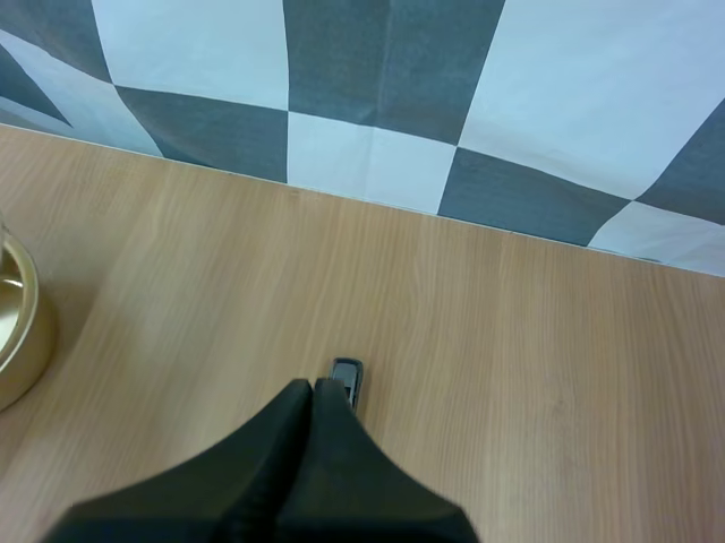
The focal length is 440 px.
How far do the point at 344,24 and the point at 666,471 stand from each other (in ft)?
1.436

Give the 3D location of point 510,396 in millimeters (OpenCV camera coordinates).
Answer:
(124, 103, 374)

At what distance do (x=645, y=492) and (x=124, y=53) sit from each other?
0.567 meters

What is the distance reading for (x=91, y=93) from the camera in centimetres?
42.6

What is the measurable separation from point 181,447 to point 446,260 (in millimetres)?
280

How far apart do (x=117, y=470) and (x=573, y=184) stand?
1.432 ft

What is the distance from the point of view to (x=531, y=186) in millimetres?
399

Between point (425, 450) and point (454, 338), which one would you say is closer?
point (425, 450)

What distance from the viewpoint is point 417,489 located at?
6.0cm

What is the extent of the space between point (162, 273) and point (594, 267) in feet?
1.361

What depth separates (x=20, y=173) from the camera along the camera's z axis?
43.5cm

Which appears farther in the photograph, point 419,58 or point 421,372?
point 421,372

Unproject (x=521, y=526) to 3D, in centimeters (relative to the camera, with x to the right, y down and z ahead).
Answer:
(11.9, 19.1, 33.1)

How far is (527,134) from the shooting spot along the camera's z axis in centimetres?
35.6

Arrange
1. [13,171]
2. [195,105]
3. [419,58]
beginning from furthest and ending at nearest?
1. [13,171]
2. [195,105]
3. [419,58]

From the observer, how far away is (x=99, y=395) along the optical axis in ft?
1.144

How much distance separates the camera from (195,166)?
17.86 inches

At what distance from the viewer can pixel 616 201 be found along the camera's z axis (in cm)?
38.5

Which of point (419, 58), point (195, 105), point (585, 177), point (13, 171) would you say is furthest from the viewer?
point (13, 171)

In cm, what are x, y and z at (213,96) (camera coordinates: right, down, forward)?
(-13.7, -16.3, 39.6)

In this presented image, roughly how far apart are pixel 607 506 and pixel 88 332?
0.447m

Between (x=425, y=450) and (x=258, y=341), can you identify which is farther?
(x=258, y=341)

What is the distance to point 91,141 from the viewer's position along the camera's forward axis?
1.672 feet
